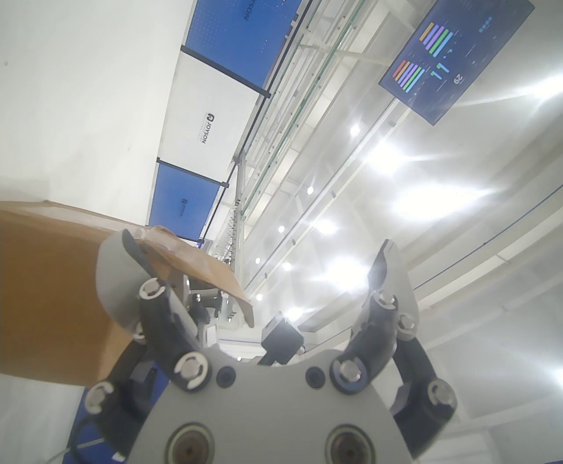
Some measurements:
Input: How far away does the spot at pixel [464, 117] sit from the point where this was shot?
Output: Maybe 3.112 m.
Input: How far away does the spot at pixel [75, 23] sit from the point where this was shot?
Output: Maybe 0.111 m.
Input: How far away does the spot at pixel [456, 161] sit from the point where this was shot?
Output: Maybe 3.383 m.
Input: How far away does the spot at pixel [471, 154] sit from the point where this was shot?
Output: Maybe 3.210 m.
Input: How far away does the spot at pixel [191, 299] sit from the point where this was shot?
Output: Maybe 0.209 m.
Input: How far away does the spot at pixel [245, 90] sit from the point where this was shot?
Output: Maybe 2.584 m.
